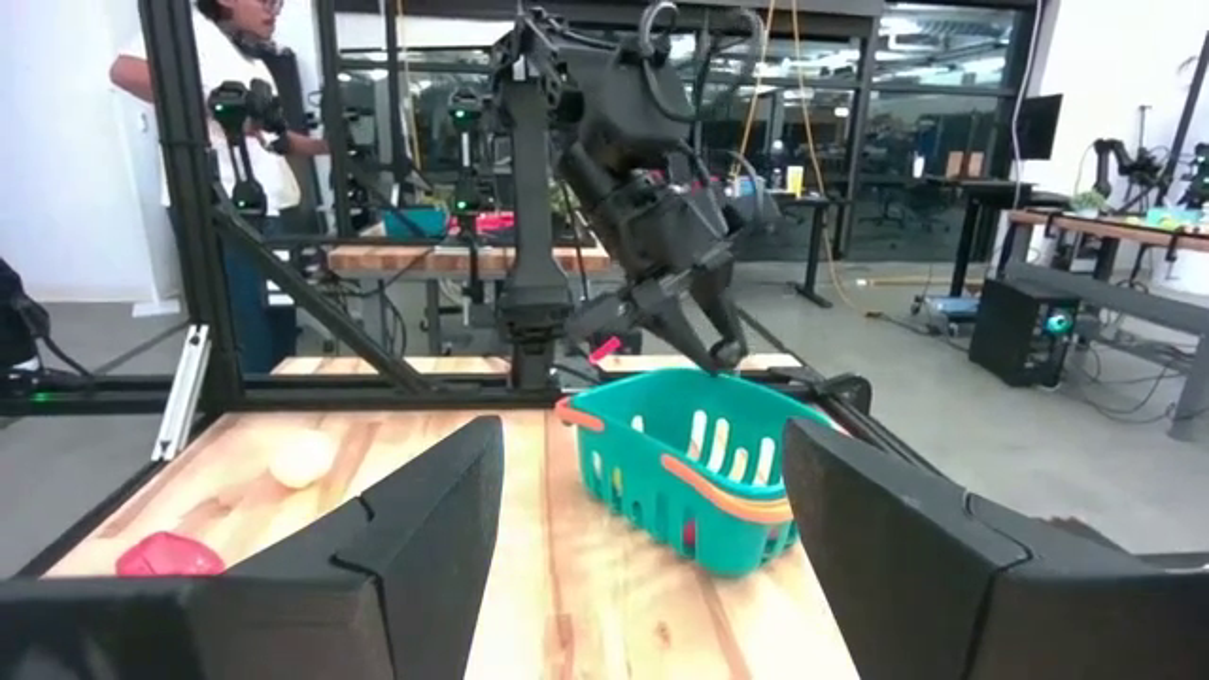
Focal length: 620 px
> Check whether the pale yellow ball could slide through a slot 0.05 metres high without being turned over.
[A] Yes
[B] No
[A] Yes
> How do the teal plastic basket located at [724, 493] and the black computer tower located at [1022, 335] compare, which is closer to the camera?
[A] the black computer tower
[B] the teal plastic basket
[B] the teal plastic basket
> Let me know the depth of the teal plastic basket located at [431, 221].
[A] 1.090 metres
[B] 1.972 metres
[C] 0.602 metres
[B] 1.972 metres
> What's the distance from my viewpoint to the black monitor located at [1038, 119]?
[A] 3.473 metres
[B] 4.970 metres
[A] 3.473 metres
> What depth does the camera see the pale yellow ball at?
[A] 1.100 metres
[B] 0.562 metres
[B] 0.562 metres
